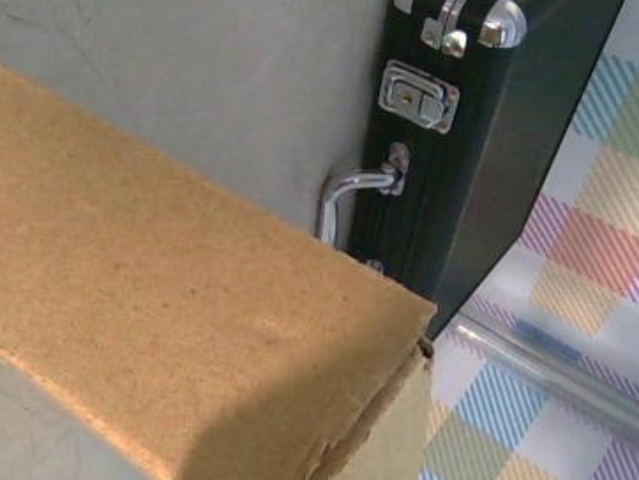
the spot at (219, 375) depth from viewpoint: 9.5 centimetres.
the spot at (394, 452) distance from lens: 10.9 centimetres.
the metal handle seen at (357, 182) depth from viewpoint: 38.3 centimetres.
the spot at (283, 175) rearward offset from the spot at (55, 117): 22.5 centimetres.
